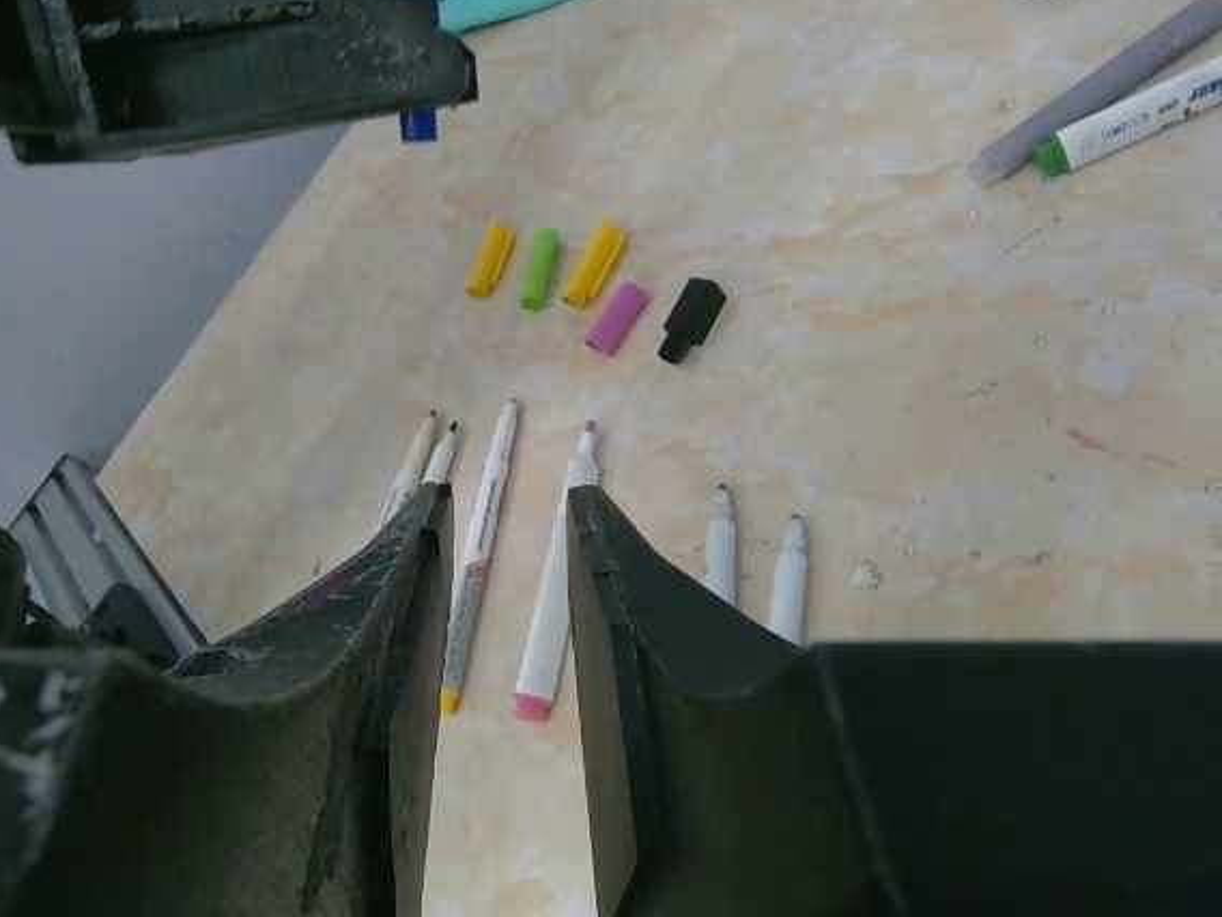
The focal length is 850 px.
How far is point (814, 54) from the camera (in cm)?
36.6
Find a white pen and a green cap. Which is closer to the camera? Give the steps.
White pen: at (498, 463), depth ≈ 34.1 cm
Green cap: at (545, 244), depth ≈ 39.7 cm
Depths: 34.1 < 39.7
Closer to the camera: white pen
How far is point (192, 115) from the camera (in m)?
0.18
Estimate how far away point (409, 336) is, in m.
0.44
